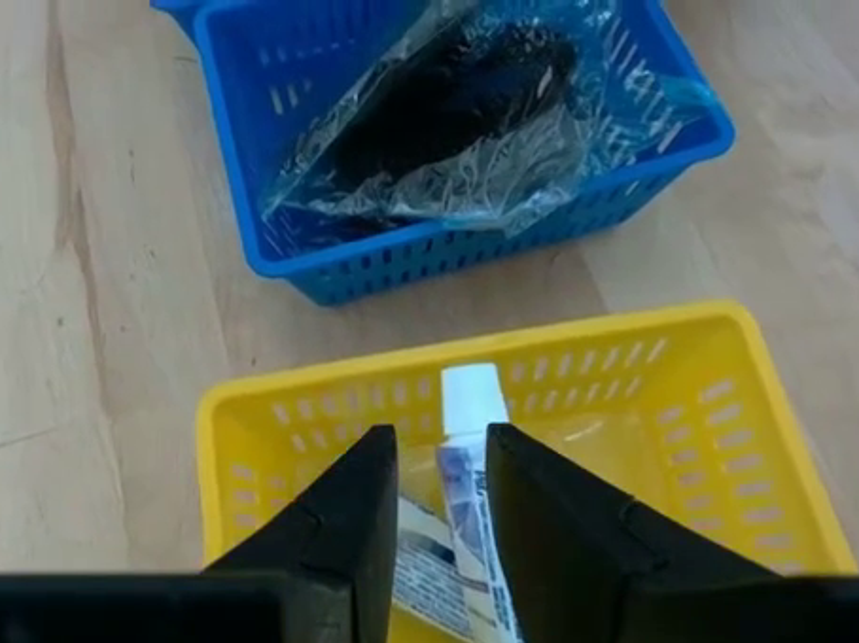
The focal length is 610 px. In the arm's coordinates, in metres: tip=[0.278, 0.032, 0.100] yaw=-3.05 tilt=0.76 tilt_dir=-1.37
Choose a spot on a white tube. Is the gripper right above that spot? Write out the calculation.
White tube: pixel (462, 471)
Going straight down, the gripper lands at: (441, 488)
Error right in the picture ≈ 0.005 m
Error up in the picture ≈ 0.004 m
Picture right, in the arm's axes = (cos(yaw), sin(yaw)) = (cos(-3.05), sin(-3.05)) = (-0.996, -0.091)
Picture up, in the arm's axes = (-sin(yaw), cos(yaw)) = (0.091, -0.996)
Move = error right × picture right + error up × picture up = 0.005 × (-0.996, -0.091) + 0.004 × (0.091, -0.996) = (-0.005, -0.004) m
New position = tip + move = (0.278, 0.032) + (-0.005, -0.004) = (0.273, 0.028) m
Length of the move = √((-0.005)² + (-0.004)²) = 0.006 m
Lined up (within 0.02 m)? 0.006 < 0.02, so yes
